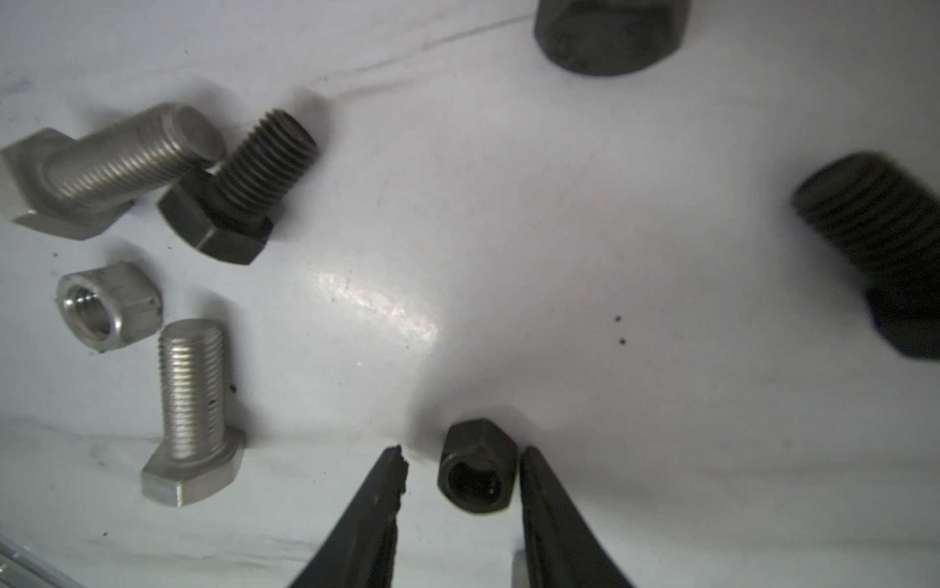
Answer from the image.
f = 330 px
If x-coordinates increased from the right edge toward the left edge, would the black nut located at [481, 452] have a higher x-coordinate than the long silver screw located at [194, 464]?
No.

To make the centring error on the silver nut located at [109, 303] worse, should the camera be rotated left or right?
Right.

If this image were shown on a transparent display and viewed from its front, is the silver nut located at [109, 303] to the left or right of the black nut located at [481, 452]?
Left.

